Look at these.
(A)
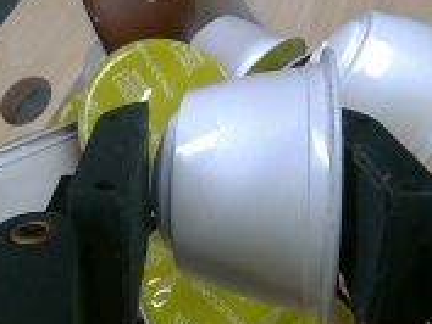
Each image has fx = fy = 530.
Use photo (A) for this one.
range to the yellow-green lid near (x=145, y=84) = 16 cm.
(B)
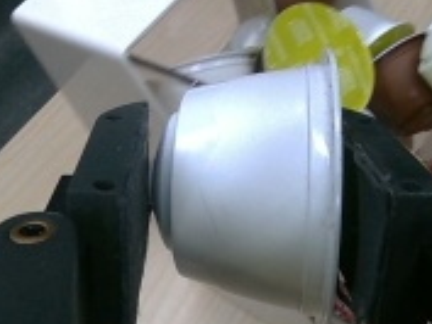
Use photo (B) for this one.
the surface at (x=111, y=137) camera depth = 9 cm.
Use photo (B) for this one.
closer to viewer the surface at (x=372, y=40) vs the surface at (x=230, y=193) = The surface at (x=230, y=193).
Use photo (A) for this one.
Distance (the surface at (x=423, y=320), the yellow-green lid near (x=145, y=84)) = 10 cm.
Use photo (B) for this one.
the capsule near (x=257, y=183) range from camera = 9 cm.
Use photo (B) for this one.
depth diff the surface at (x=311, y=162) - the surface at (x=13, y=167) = -42 cm.
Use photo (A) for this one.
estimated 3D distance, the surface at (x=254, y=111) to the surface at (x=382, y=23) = 7 cm.
